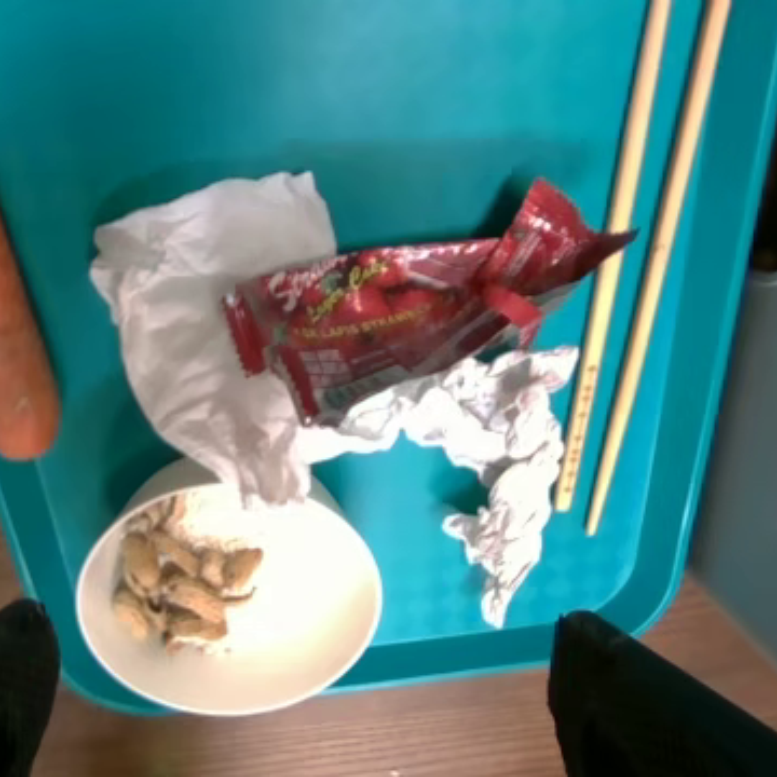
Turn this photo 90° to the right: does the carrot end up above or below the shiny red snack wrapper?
above

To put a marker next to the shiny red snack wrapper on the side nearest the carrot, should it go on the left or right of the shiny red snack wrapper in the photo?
left

